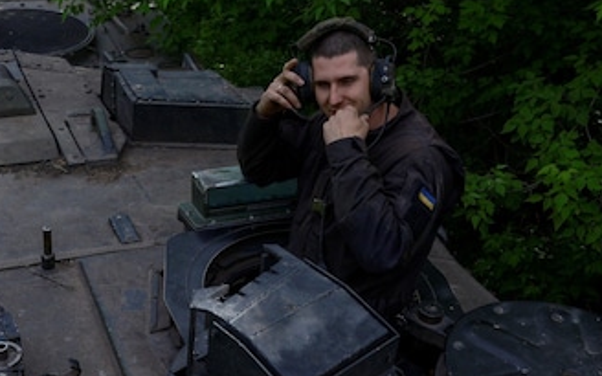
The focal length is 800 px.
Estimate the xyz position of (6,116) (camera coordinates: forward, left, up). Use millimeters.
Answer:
(5519, 2104, 510)

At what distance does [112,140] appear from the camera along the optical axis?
5.44 m

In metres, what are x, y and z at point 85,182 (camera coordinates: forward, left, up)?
(5.06, 1.40, 0.03)

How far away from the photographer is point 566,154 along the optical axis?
5.48m

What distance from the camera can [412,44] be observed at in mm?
6995

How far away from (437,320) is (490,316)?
0.23 m

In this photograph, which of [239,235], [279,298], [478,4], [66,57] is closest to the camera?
[279,298]

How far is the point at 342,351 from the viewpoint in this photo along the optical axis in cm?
258

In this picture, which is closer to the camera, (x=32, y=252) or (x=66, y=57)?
(x=32, y=252)

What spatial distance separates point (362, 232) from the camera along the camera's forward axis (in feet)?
10.1

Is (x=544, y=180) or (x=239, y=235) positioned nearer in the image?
(x=239, y=235)

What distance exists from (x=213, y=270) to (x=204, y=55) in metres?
4.10

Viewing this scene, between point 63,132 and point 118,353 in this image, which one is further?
point 63,132

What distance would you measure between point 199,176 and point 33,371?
1.31 meters

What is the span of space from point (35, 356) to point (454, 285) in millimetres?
2229

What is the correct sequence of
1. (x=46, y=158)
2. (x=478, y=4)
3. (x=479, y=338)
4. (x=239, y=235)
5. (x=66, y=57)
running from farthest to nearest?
(x=66, y=57) → (x=478, y=4) → (x=46, y=158) → (x=239, y=235) → (x=479, y=338)

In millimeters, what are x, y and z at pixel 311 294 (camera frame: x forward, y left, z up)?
(2747, -30, -361)

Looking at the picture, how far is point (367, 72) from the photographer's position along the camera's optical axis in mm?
3421

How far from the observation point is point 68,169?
519 centimetres

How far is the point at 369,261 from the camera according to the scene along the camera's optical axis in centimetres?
311

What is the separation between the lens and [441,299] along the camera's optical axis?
3.95 meters

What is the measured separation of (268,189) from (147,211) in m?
0.90

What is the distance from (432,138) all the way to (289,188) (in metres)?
1.09
